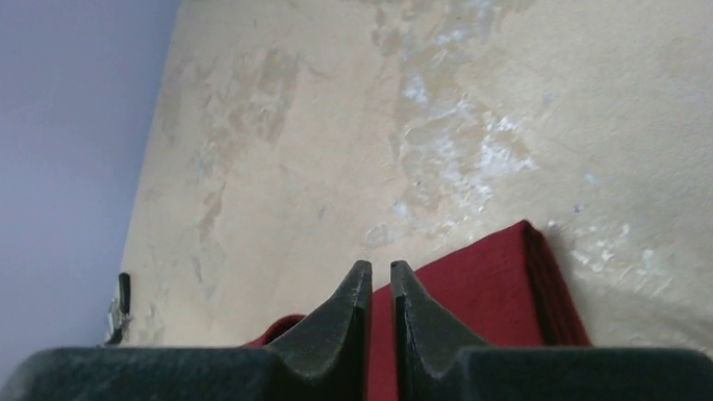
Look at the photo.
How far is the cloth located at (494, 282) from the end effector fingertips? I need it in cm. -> 6.7 cm
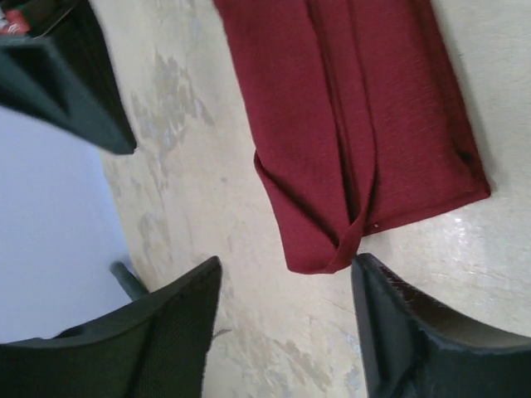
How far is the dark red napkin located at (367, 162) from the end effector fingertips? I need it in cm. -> 9.7 cm
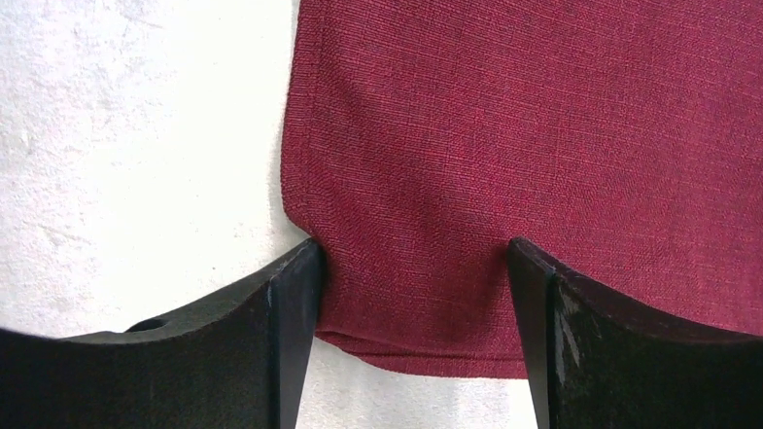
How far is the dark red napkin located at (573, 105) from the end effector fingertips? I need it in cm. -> 8.3 cm
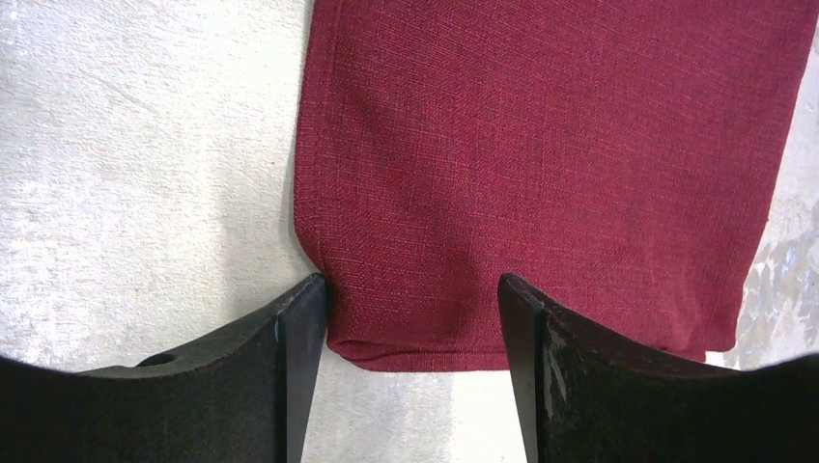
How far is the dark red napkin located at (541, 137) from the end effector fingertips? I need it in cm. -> 8.6 cm
